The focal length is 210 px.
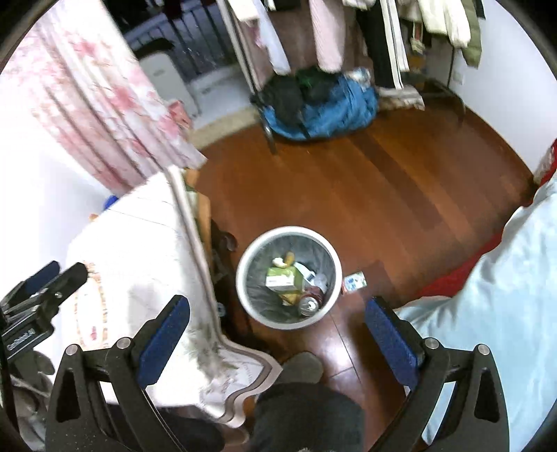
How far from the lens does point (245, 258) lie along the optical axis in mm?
526

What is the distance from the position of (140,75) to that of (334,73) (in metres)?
0.908

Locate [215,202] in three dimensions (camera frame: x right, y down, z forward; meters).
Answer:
(-0.289, -0.162, 0.999)

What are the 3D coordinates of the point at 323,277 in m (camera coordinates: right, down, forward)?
(0.139, 0.121, 0.615)

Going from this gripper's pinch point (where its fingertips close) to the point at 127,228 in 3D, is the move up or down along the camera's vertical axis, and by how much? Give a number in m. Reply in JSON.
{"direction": "up", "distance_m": 0.056}

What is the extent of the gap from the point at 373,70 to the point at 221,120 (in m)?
1.064

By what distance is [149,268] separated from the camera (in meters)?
0.381

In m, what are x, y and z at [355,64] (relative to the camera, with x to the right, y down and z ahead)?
(0.447, -0.968, 0.856)

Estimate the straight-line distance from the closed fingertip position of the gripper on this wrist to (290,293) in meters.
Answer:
0.497

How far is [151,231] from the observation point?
1.394ft

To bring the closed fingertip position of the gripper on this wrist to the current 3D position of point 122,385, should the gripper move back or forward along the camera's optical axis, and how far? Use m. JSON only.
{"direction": "back", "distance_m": 0.085}

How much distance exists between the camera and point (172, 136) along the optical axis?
0.944 meters

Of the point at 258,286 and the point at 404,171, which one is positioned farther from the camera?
the point at 404,171

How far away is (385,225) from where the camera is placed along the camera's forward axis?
2.454ft

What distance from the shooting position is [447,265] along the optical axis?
0.614m

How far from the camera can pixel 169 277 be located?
359mm

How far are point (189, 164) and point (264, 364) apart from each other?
1106 mm

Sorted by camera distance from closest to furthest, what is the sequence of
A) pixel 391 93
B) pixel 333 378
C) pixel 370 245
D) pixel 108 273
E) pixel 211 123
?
1. pixel 108 273
2. pixel 333 378
3. pixel 370 245
4. pixel 391 93
5. pixel 211 123

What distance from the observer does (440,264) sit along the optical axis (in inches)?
24.61

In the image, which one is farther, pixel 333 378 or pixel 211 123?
pixel 211 123

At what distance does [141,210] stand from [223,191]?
1.897 feet

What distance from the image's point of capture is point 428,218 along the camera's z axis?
2.330 ft

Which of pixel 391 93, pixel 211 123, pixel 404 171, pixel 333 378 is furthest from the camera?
pixel 211 123

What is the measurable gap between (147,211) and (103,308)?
10.65 inches

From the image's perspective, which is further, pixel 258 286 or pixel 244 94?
pixel 244 94

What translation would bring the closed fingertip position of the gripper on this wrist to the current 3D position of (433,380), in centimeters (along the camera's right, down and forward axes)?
(5.3, 1.3, -8.4)

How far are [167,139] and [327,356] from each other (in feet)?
3.985
